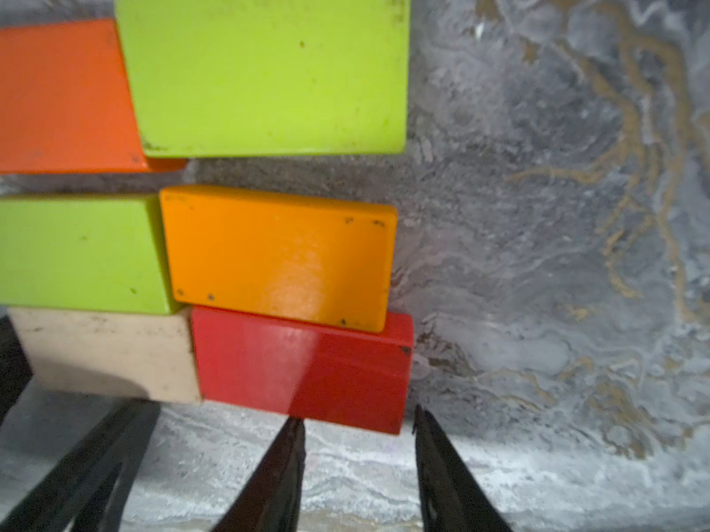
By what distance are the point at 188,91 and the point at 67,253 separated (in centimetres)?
5.6

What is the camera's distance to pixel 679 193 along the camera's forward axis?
0.223ft

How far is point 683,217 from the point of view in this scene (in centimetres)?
6.9

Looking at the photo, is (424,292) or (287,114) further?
(424,292)

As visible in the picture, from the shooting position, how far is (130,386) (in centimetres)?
9.6

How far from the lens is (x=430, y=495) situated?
0.085 m

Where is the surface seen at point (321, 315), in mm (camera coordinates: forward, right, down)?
(74, -8, 11)

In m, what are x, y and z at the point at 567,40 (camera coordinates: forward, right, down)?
(0.062, 0.046, -0.046)

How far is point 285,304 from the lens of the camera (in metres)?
0.074

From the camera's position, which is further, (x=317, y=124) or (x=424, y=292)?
(x=424, y=292)

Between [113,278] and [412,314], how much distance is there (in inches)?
3.28

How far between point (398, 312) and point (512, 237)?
0.037 meters

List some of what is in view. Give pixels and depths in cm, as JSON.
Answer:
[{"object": "red block", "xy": [305, 364], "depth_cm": 7.9}]

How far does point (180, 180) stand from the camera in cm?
8.6

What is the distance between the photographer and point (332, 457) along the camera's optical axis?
0.111 metres

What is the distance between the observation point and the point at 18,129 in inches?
2.87

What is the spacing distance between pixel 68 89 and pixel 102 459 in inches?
3.78
